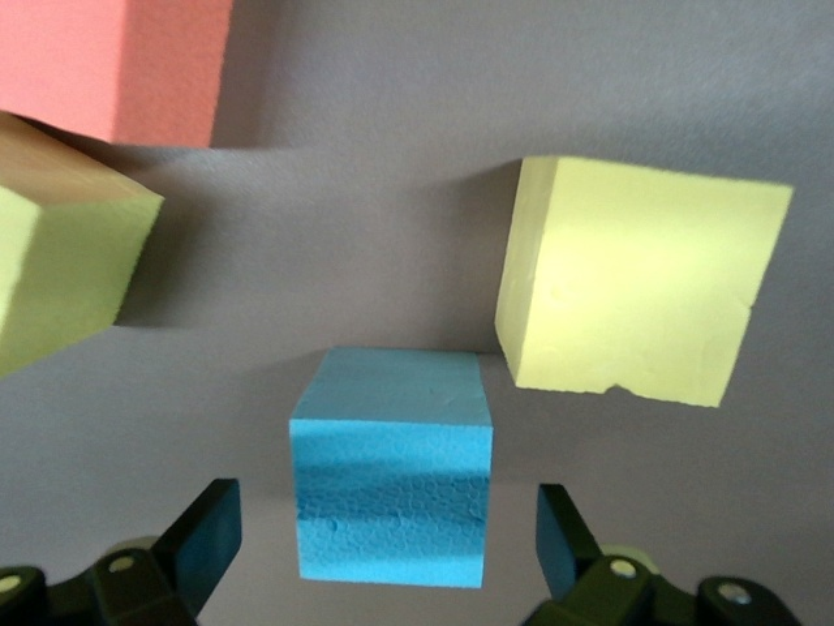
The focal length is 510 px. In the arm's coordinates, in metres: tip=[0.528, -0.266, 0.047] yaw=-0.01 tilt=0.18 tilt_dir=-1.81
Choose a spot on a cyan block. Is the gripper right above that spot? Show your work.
Cyan block: at (392, 424)
Going straight down, the gripper lands at: (389, 509)
Offset right in the image ≈ 0.004 m
Offset up in the image ≈ 0.036 m
Image right, in the arm's axes = (cos(yaw), sin(yaw)) = (cos(-0.01), sin(-0.01)) = (1.000, -0.010)
Image up, in the arm's axes = (-sin(yaw), cos(yaw)) = (0.010, 1.000)
Move = offset right × image right + offset up × image up = 0.004 × (1.000, -0.010) + 0.036 × (0.010, 1.000) = (0.004, 0.036) m
New position = tip + move = (0.528, -0.266) + (0.004, 0.036) = (0.532, -0.230) m
Distance to move = √(0.004² + 0.036²) = 0.036 m
Lined up (within 0.02 m)? 0.036 ≥ 0.02, so no
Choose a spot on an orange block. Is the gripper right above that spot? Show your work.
Orange block: at (111, 71)
Going straight down, the gripper lands at: (389, 509)
Offset right in the image ≈ -0.062 m
Offset up in the image ≈ 0.130 m
Image right, in the arm's axes = (cos(yaw), sin(yaw)) = (cos(-0.01), sin(-0.01)) = (1.000, -0.010)
Image up, in the arm's axes = (-sin(yaw), cos(yaw)) = (0.010, 1.000)
Move = offset right × image right + offset up × image up = -0.062 × (1.000, -0.010) + 0.130 × (0.010, 1.000) = (-0.061, 0.131) m
New position = tip + move = (0.528, -0.266) + (-0.061, 0.131) = (0.467, -0.135) m
Distance to move = √((-0.061)² + 0.131²) = 0.145 m
Lined up (within 0.02 m)? 0.145 ≥ 0.02, so no
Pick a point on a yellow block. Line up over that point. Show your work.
Yellow block: at (635, 266)
Going straight down, the gripper lands at: (389, 509)
Offset right in the image ≈ 0.067 m
Offset up in the image ≈ 0.081 m
Image right, in the arm's axes = (cos(yaw), sin(yaw)) = (cos(-0.01), sin(-0.01)) = (1.000, -0.010)
Image up, in the arm's axes = (-sin(yaw), cos(yaw)) = (0.010, 1.000)
Move = offset right × image right + offset up × image up = 0.067 × (1.000, -0.010) + 0.081 × (0.010, 1.000) = (0.068, 0.080) m
New position = tip + move = (0.528, -0.266) + (0.068, 0.080) = (0.596, -0.186) m
Distance to move = √(0.068² + 0.080²) = 0.105 m
Lined up to begin with (within 0.02 m)? 0.105 ≥ 0.02, so no
